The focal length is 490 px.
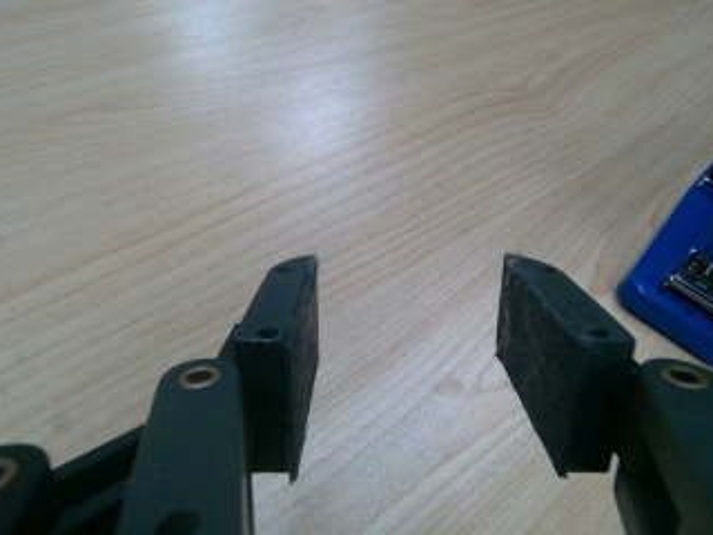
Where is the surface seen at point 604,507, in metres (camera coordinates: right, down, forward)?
(0.075, 0.072, 0.144)

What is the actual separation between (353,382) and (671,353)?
0.121 meters

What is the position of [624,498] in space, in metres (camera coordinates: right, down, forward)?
(0.039, 0.033, 0.069)

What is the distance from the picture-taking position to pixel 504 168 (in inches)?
9.73

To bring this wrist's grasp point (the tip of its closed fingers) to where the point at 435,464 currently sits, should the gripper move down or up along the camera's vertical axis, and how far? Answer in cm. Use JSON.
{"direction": "down", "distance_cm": 5.4}

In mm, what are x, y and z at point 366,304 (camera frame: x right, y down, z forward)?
(4, 14, 187)

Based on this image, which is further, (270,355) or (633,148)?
(633,148)

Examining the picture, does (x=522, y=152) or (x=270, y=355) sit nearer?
(x=270, y=355)

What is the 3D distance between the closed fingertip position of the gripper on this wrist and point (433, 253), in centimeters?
9.7

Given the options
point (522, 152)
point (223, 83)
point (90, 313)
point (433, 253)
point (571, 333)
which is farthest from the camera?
point (223, 83)

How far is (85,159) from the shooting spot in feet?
0.760

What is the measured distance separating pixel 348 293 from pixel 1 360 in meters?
0.122

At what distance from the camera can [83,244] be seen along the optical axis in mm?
198

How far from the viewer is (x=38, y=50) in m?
0.294

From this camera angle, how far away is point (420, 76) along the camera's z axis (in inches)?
11.87

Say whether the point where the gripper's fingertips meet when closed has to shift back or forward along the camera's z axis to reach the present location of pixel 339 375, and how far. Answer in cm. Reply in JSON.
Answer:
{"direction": "forward", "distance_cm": 5.4}

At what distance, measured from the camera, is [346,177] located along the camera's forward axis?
23.5 centimetres

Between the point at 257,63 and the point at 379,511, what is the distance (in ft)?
0.862

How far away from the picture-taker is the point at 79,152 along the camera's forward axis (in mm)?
235

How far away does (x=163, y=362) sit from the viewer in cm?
16.6

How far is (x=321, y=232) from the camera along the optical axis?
21.0cm

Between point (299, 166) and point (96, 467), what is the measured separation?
0.191m

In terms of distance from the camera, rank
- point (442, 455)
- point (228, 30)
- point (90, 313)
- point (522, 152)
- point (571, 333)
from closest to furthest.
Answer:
point (571, 333) → point (442, 455) → point (90, 313) → point (522, 152) → point (228, 30)

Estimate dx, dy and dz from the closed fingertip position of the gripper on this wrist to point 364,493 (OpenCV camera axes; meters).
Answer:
(-0.008, 0.059, 0.029)

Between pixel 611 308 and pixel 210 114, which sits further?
pixel 210 114

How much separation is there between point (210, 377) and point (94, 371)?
115 millimetres

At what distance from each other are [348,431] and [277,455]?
79 mm
